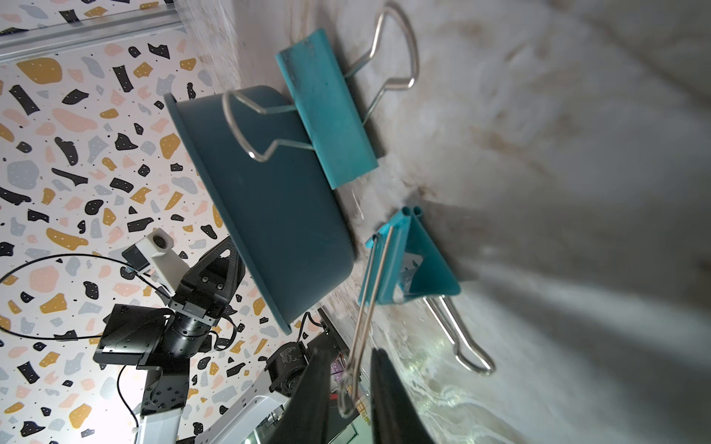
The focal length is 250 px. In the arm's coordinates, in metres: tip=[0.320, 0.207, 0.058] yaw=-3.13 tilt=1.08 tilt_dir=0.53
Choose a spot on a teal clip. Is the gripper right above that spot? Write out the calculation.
Teal clip: at (417, 262)
Spot straight below the gripper: (437, 300)
Offset right in the image ≈ -0.010 m
Offset up in the image ≈ 0.025 m
Image right, in the arm's axes = (cos(yaw), sin(yaw)) = (cos(-3.13), sin(-3.13)) = (-1.000, -0.012)
Image up, in the arm's axes = (-sin(yaw), cos(yaw)) = (0.012, -1.000)
Move = offset right × image right + offset up × image up = -0.010 × (-1.000, -0.012) + 0.025 × (0.012, -1.000) = (0.010, -0.025) m
New position = tip + move = (0.320, 0.207) + (0.010, -0.025) = (0.330, 0.182) m
Length of the move = √(0.010² + (-0.025)²) = 0.027 m
Lined up (within 0.02 m)? 0.027 ≥ 0.02, so no
